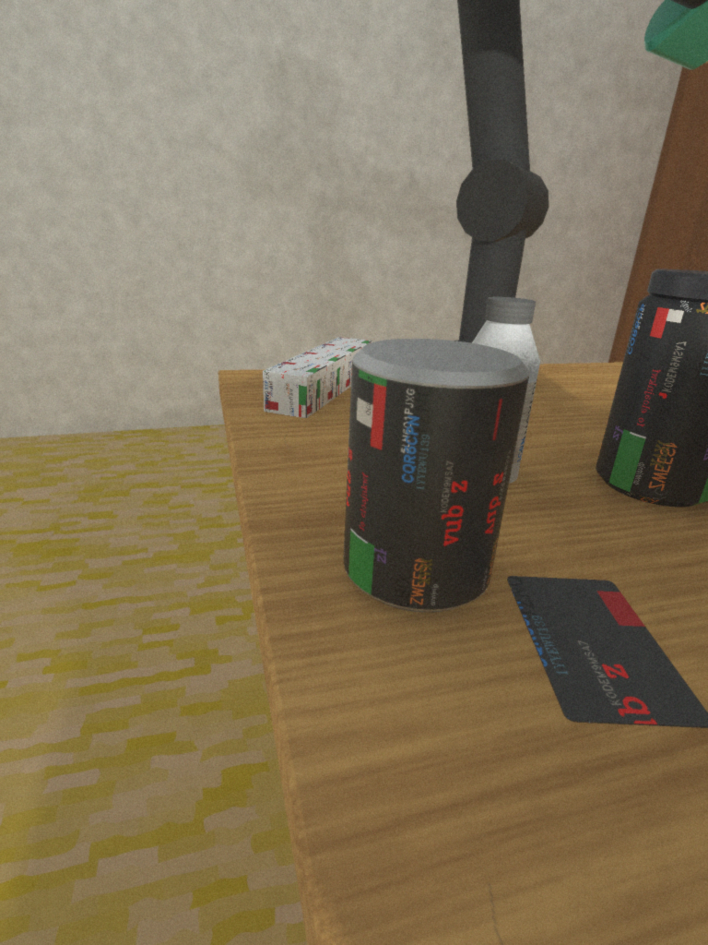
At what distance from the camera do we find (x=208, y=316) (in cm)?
266.4

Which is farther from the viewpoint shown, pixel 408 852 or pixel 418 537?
pixel 418 537

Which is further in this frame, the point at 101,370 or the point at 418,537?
the point at 101,370

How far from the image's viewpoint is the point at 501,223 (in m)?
0.544

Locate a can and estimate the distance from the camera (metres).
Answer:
[429, 468], 0.201 metres

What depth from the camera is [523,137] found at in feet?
1.763

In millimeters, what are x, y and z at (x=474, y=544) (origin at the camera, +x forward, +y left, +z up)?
(220, -51, -30)

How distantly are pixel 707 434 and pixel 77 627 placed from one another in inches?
60.19

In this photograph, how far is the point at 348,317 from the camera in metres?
2.897

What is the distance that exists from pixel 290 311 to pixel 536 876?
9.334ft

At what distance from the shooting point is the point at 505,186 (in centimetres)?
53.1

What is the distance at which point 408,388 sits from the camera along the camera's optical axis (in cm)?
19.1

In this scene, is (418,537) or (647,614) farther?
(647,614)

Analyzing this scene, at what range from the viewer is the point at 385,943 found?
0.124 meters

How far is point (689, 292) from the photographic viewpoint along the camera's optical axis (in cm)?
29.7

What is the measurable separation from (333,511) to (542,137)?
3288 millimetres

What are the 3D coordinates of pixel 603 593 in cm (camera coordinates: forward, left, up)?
(25.2, -12.1, -5.9)

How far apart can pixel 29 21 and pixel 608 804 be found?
295.3 centimetres
